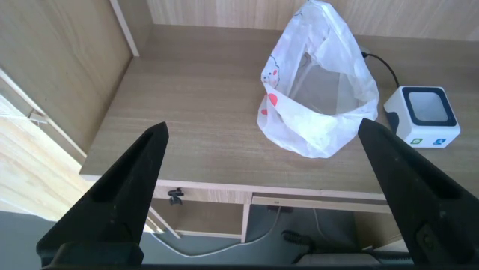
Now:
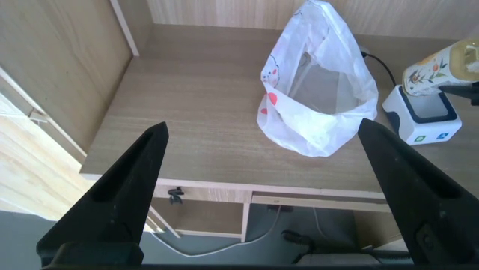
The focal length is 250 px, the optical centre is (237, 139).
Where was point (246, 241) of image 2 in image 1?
[246, 242]
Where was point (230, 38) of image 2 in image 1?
[230, 39]
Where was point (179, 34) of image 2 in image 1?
[180, 34]
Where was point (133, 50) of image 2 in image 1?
[133, 51]
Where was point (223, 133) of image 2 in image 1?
[223, 134]
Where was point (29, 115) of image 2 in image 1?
[29, 116]
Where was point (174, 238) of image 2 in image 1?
[174, 239]
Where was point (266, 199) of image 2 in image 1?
[266, 200]
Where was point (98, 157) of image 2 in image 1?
[98, 157]
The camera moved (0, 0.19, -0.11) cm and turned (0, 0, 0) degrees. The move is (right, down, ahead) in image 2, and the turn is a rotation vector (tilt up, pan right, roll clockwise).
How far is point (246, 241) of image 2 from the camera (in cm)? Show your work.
Match in image 1: (246, 242)
Lens distortion: small
With the camera's turn undone = (246, 242) rotated by (0, 0, 0) degrees = (246, 242)
Parallax in y = 242 - 241 = 1 px, too small to triangulate
Depth by eye: about 104.2 cm
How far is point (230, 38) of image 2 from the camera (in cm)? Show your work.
Match in image 1: (230, 39)
Lens distortion: small
With the camera's turn undone = (230, 39) rotated by (0, 0, 0) degrees = (230, 39)
Parallax in y = 39 - 38 = 1 px, too small to triangulate
Depth by eye: about 66.5 cm
